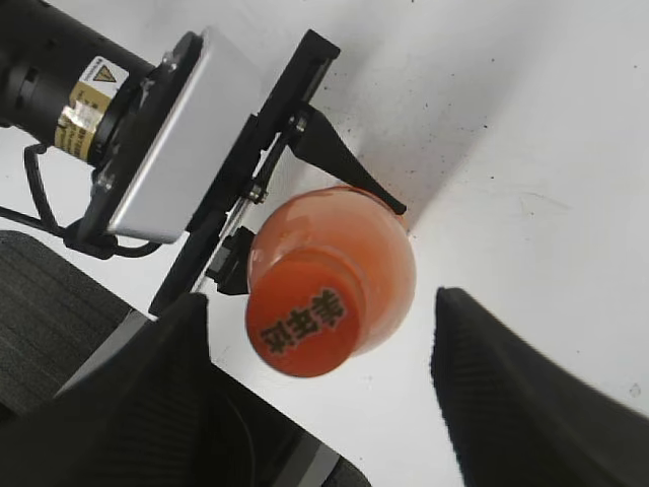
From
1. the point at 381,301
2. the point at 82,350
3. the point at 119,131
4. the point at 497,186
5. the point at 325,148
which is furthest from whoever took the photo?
the point at 82,350

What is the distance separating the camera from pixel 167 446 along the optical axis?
0.307ft

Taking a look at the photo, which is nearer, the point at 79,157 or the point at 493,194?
the point at 79,157

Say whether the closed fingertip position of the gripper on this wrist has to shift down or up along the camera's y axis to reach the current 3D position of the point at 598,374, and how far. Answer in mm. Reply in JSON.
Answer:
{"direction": "down", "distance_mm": 78}

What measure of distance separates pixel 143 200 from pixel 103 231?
1.8 cm

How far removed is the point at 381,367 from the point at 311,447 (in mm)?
448

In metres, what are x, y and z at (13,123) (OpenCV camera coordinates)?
(-0.136, -0.044, 0.218)

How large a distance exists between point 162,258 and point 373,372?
0.180m

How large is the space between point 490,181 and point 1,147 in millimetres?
367

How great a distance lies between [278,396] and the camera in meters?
0.379

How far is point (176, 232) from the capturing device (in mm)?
170

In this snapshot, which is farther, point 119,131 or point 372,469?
point 372,469

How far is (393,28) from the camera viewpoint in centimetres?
34.6

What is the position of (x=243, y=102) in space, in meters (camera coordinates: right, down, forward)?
(-0.027, -0.040, 0.164)

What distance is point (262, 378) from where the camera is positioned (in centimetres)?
37.9

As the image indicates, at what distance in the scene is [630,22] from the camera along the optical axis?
0.325 m

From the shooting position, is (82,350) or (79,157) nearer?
(79,157)

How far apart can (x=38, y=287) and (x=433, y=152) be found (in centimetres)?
113.1

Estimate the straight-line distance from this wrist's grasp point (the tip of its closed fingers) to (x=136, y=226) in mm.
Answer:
79

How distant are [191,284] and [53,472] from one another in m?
0.202

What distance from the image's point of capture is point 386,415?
36.9 cm

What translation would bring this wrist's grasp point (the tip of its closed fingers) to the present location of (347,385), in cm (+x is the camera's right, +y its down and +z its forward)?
(1.6, 9.4, 25.0)

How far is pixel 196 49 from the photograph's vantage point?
0.517ft

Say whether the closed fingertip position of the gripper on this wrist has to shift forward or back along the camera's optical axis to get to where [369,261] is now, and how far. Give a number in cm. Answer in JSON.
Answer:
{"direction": "forward", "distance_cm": 2.2}

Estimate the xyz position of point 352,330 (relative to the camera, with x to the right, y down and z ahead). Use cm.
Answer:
(0.6, 2.5, 11.8)

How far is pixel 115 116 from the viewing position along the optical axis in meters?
0.213

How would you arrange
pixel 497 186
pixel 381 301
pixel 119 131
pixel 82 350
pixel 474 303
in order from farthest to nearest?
pixel 82 350 > pixel 497 186 > pixel 119 131 > pixel 381 301 > pixel 474 303
